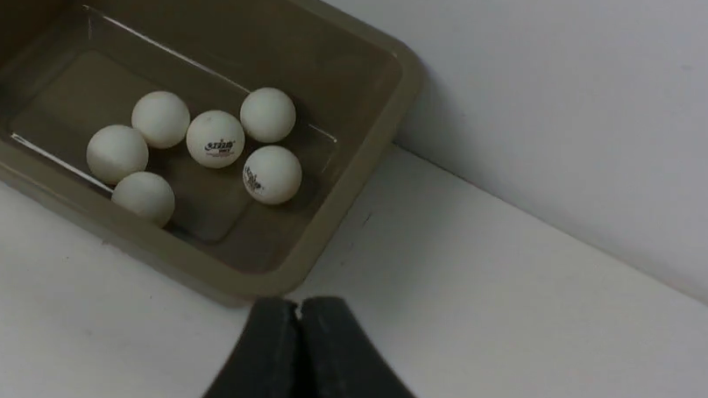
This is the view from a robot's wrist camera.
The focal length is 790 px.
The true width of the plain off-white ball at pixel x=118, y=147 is 4 centimetres.
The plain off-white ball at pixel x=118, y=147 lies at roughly 51 centimetres from the camera.
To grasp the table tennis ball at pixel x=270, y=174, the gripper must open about 4 centimetres.
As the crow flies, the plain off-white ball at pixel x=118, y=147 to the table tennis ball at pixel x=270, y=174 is 10 centimetres.
